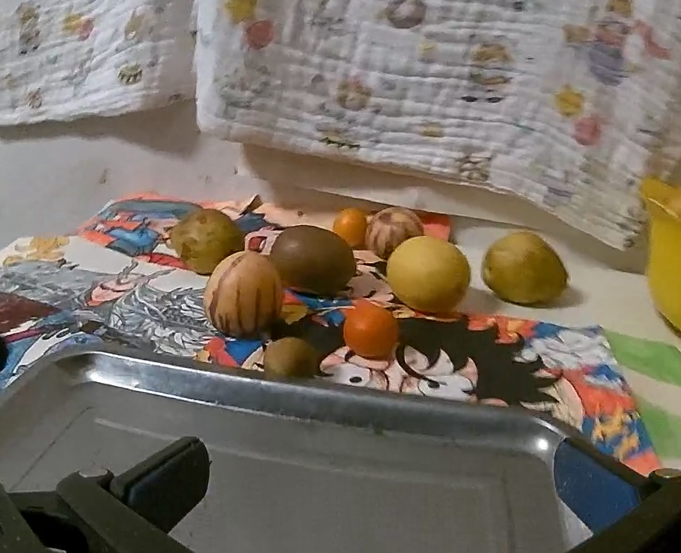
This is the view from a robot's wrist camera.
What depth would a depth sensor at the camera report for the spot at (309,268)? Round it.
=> about 39 centimetres
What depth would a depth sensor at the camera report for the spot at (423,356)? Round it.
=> about 33 centimetres
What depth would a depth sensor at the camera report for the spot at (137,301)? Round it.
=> about 38 centimetres
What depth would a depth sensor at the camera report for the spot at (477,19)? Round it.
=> about 42 centimetres
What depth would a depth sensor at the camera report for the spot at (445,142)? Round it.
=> about 47 centimetres
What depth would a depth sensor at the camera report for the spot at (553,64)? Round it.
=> about 41 centimetres
